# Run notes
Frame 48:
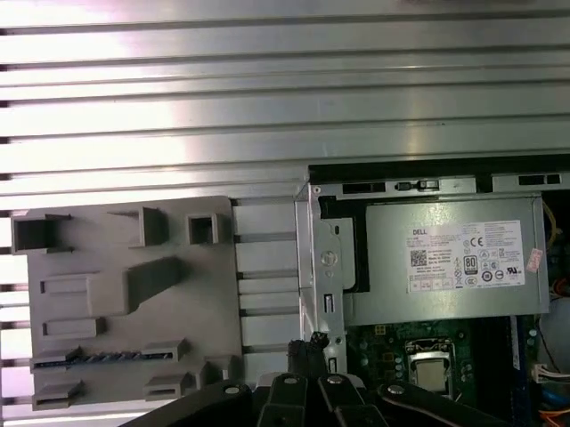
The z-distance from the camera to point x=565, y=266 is 329mm.
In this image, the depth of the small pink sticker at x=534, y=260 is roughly 228mm.
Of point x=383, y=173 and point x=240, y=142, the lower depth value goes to point x=383, y=173.
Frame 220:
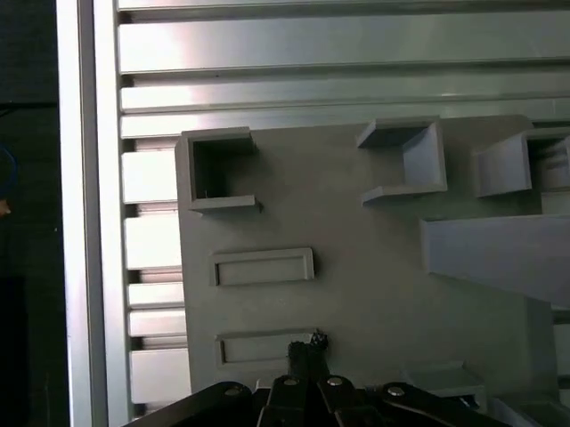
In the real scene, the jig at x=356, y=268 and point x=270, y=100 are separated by 113mm, point to point.
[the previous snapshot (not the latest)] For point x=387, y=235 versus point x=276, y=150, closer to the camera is point x=387, y=235.
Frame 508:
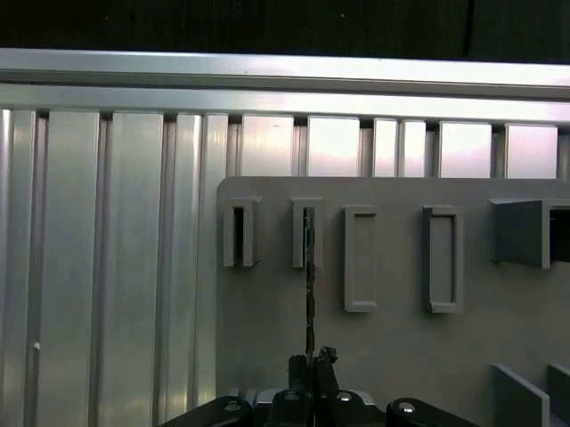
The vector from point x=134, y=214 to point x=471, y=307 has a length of 206mm.
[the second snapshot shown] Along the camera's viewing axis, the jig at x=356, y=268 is 206mm out.
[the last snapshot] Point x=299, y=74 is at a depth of 209mm.
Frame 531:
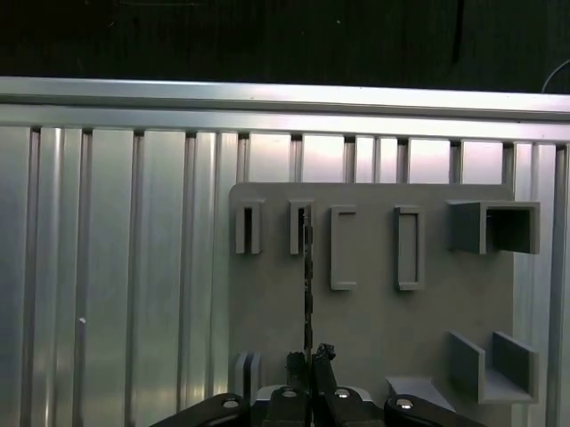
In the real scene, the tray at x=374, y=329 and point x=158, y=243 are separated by 170mm, point to point.
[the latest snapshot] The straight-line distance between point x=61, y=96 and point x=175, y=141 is 92mm.
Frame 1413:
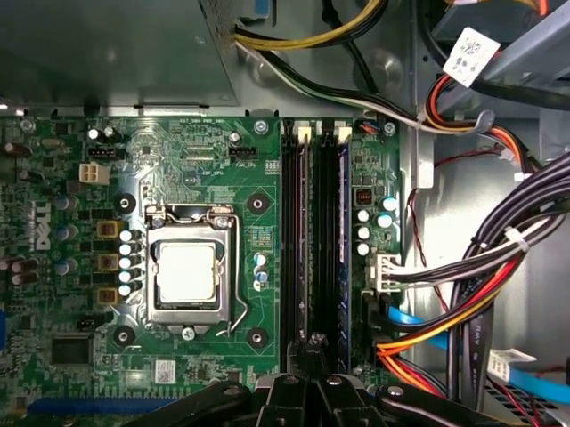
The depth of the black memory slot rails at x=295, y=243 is 195mm.
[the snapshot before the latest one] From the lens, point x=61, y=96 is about 260mm away.
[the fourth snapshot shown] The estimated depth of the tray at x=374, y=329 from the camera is 256mm.
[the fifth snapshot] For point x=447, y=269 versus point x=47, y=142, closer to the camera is point x=447, y=269.
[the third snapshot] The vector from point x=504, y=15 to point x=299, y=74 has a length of 1086mm.
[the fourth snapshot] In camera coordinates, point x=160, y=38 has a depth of 1059mm.
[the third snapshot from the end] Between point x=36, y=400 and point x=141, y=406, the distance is 65mm.
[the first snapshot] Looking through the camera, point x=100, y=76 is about 381mm away.
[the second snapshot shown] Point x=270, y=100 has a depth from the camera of 214mm.
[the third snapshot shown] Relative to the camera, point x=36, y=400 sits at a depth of 213mm.
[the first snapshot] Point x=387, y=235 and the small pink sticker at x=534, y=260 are 99mm apart.
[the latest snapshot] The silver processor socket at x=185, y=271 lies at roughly 192mm from the camera.
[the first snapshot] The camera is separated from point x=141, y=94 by 381mm.
